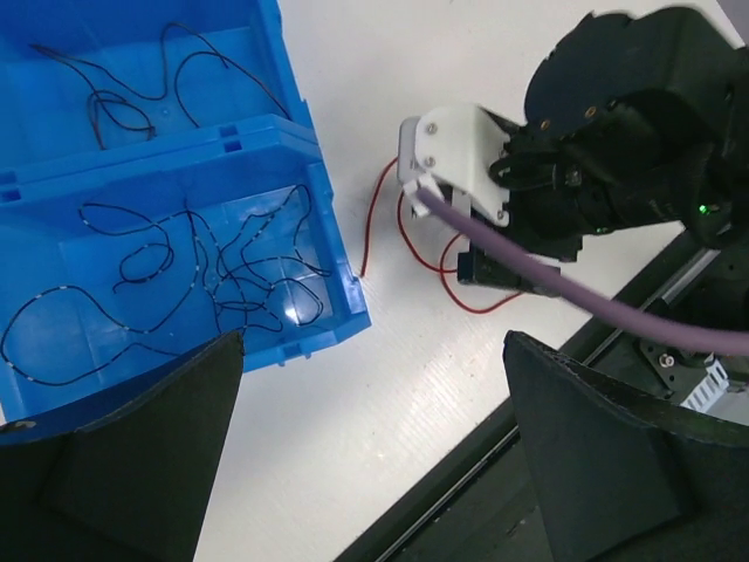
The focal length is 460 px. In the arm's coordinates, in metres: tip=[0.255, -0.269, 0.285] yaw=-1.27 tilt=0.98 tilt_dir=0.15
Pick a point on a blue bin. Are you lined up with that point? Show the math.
Blue bin: pixel (176, 237)
Going straight down, the gripper lands at: (324, 331)
Error right in the picture ≈ -0.117 m
Error up in the picture ≈ 0.079 m
Picture right, in the arm's axes = (cos(yaw), sin(yaw)) = (cos(-1.27), sin(-1.27)) = (0.296, -0.955)
Picture up, in the arm's axes = (-sin(yaw), cos(yaw)) = (0.955, 0.296)
Move = error right * picture right + error up * picture up = -0.117 * (0.296, -0.955) + 0.079 * (0.955, 0.296) = (0.041, 0.135) m
Goal = tip + move = (0.255, -0.269) + (0.041, 0.135) = (0.296, -0.134) m
Distance to move = sqrt(0.041^2 + 0.135^2) = 0.141 m
Lined up (within 0.02 m)? 0.141 >= 0.02, so no
